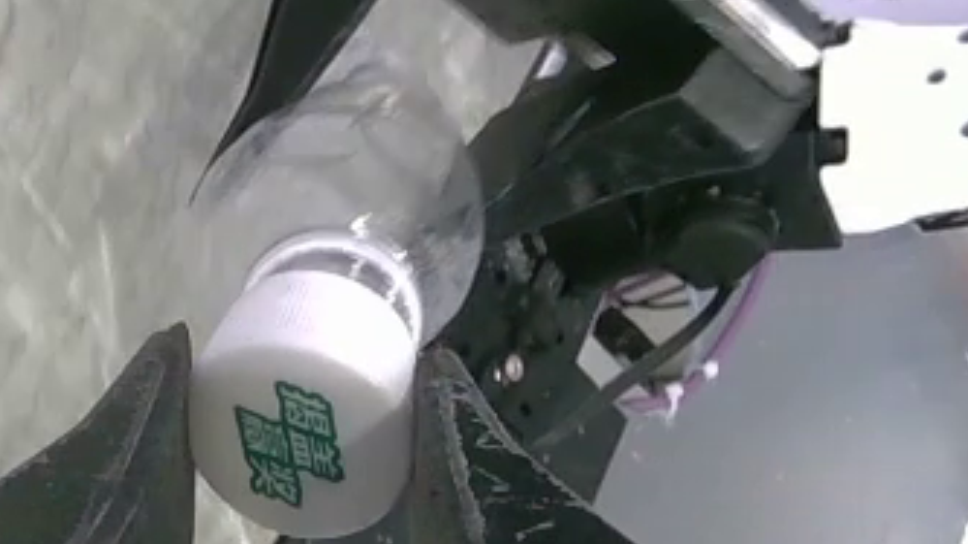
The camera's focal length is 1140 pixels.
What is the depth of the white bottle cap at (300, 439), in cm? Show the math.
Real size: about 3.1 cm
Endpoints: (295, 533), (309, 272)
Size in the image = sqrt((309 - 295)^2 + (533 - 272)^2) = 261 px
Depth = focal length * real size / size in the image = 1140 * 3.1 / 261 = 13.5 cm
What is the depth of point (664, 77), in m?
0.205
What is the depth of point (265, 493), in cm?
13.5
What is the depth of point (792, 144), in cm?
38.5
